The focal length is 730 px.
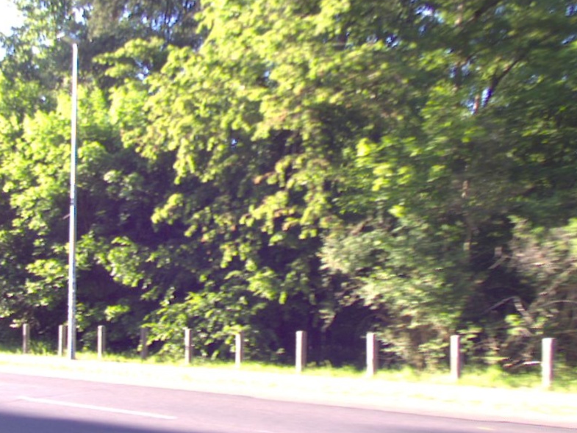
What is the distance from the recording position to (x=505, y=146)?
16.1 m

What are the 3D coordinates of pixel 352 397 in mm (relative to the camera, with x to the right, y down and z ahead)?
(956, 2670, 11156)

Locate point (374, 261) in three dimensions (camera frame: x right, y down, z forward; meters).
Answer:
(1.79, 0.96, 16.07)

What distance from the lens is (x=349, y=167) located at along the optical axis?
17.9 m

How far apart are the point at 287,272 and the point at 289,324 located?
126 inches

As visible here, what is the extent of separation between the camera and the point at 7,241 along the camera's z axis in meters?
21.8

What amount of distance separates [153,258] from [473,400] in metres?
10.1

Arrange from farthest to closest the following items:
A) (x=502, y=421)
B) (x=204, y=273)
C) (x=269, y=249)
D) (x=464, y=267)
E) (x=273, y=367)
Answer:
1. (x=269, y=249)
2. (x=204, y=273)
3. (x=273, y=367)
4. (x=464, y=267)
5. (x=502, y=421)

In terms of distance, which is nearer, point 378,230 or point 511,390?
point 511,390

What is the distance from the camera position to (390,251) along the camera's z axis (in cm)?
1566

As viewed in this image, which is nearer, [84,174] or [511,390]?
[511,390]

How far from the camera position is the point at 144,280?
1987 cm

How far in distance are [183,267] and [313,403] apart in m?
9.45

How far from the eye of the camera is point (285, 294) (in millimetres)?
17619

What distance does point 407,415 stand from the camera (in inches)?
366

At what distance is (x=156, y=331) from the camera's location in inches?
768

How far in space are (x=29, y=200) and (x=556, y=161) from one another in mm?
14448

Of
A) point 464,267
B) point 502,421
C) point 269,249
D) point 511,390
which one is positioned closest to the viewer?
point 502,421

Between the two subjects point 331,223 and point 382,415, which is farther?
point 331,223

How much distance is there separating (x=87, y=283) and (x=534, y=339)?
13.1 metres

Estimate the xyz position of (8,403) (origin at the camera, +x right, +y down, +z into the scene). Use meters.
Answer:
(-3.99, 2.58, 9.85)

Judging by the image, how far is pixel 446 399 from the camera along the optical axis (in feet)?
36.5

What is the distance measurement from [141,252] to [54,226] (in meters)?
3.09
